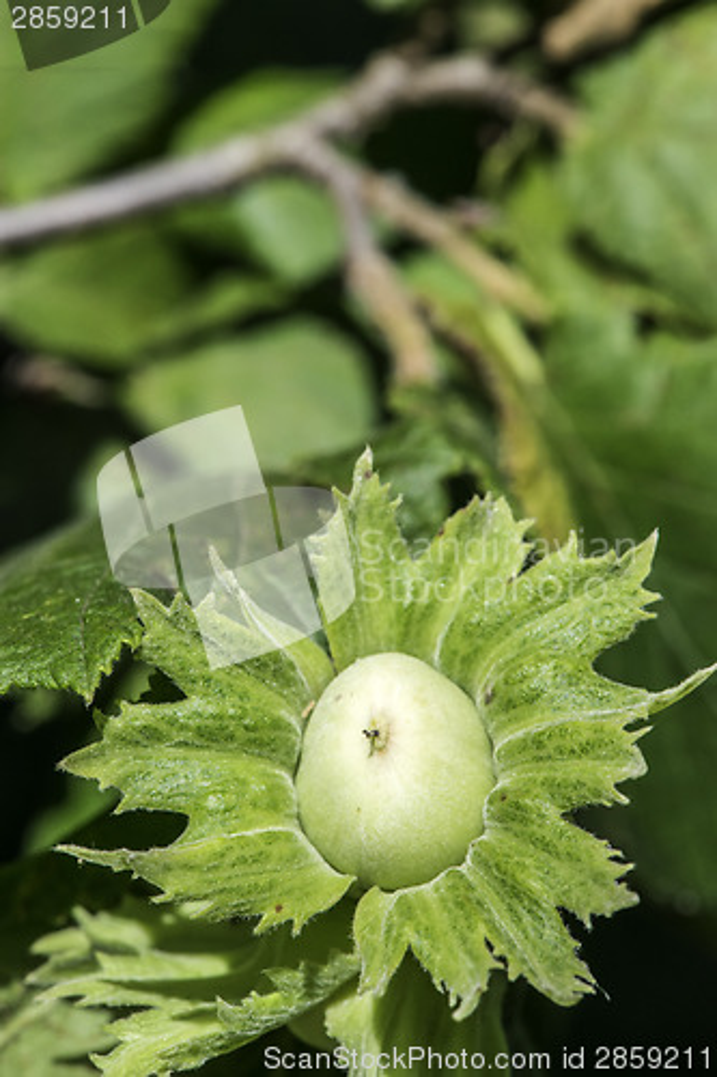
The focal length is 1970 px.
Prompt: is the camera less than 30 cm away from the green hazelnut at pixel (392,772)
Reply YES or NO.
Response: YES

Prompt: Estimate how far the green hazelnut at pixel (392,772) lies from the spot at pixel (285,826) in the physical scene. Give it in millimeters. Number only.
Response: 10

